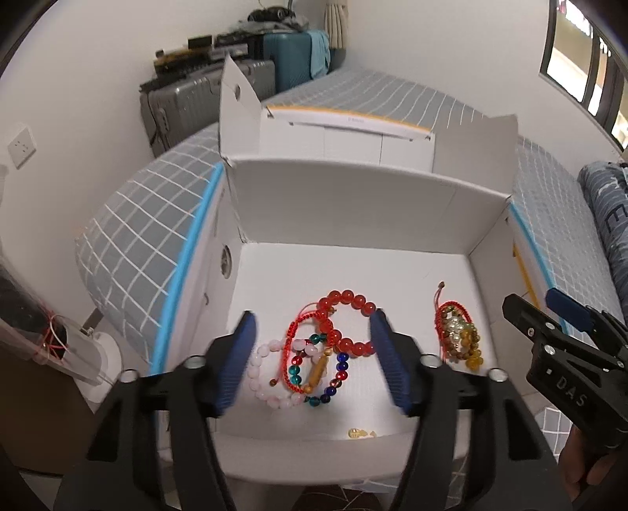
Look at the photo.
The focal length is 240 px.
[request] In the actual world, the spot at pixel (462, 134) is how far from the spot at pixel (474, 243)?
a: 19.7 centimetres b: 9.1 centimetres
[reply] a: 19.7 centimetres
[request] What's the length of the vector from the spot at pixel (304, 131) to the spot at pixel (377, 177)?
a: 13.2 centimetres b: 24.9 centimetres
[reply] b: 24.9 centimetres
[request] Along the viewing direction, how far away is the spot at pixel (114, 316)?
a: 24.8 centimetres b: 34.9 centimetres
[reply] a: 24.8 centimetres
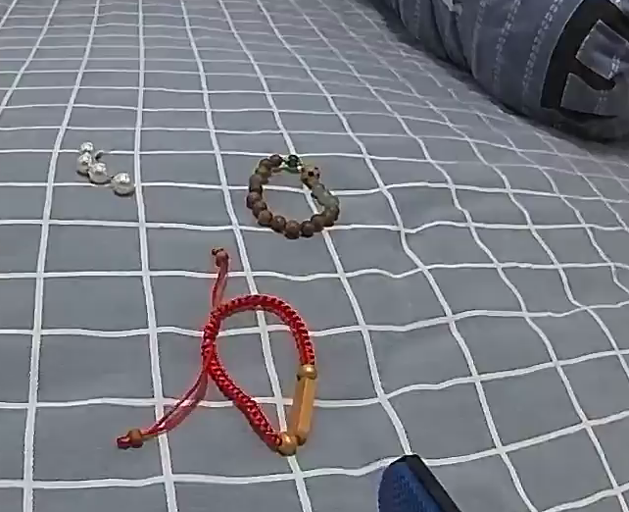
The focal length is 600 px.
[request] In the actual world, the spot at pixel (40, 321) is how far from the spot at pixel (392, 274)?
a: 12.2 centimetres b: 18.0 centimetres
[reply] b: 18.0 centimetres
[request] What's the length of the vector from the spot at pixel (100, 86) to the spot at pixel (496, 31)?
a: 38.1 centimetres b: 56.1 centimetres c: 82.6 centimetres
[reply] a: 38.1 centimetres
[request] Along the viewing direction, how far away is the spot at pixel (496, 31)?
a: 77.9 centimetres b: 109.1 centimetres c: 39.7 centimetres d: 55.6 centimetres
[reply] d: 55.6 centimetres
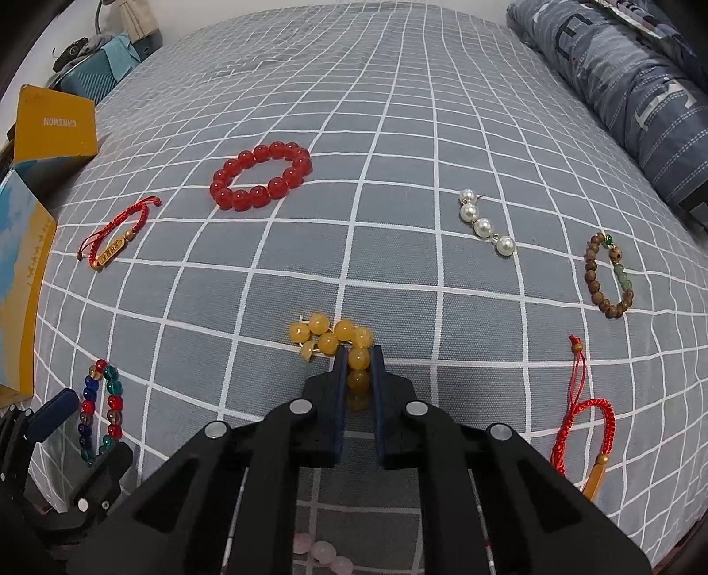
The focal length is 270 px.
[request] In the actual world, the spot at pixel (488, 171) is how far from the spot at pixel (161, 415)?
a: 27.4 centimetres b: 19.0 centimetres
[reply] a: 27.4 centimetres
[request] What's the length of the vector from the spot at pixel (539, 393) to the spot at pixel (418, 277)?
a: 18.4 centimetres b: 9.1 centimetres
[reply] b: 9.1 centimetres
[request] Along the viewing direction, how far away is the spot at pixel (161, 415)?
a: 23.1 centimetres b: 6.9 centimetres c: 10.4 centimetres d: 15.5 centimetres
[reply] c: 10.4 centimetres
